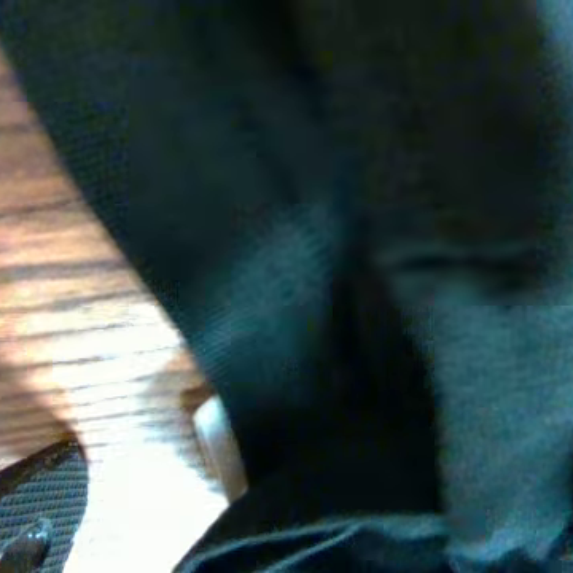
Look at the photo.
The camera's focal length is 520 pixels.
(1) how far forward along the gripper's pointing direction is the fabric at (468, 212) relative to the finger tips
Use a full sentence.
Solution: Measured along the approach axis, the fingertips are short of the fabric at (468, 212) by 0.5 centimeters.
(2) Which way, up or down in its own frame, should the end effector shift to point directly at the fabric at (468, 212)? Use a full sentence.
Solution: In the gripper's own frame, the vertical direction toward the fabric at (468, 212) is up.
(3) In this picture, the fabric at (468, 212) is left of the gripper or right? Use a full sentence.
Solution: Compared with the jaws, the fabric at (468, 212) is off to the right.
